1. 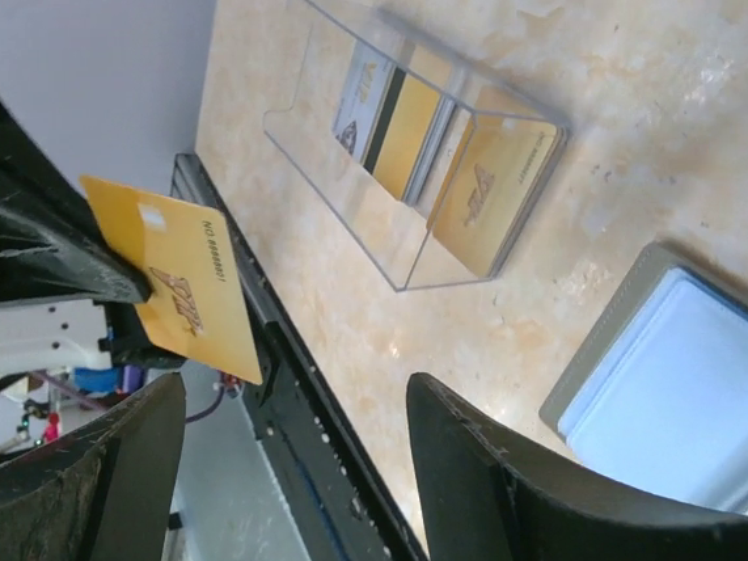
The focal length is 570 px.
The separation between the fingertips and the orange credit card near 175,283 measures 0.069 meters.
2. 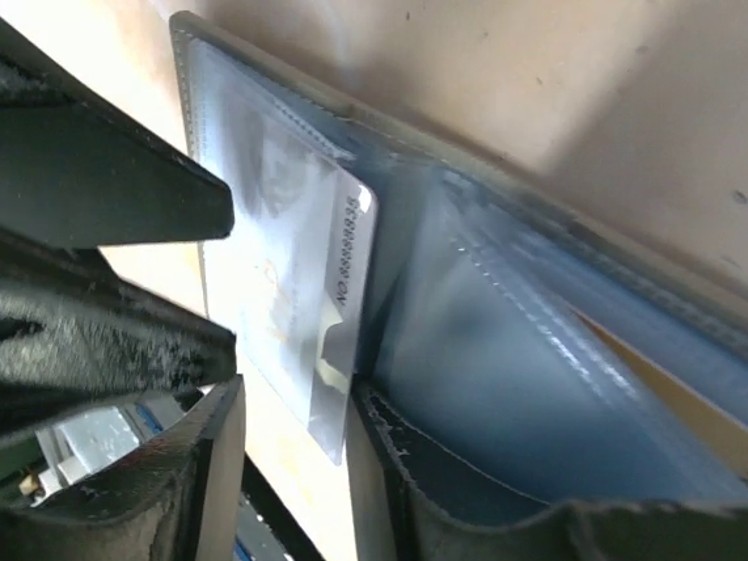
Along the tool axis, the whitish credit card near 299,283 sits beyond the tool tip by 0.007 meters.
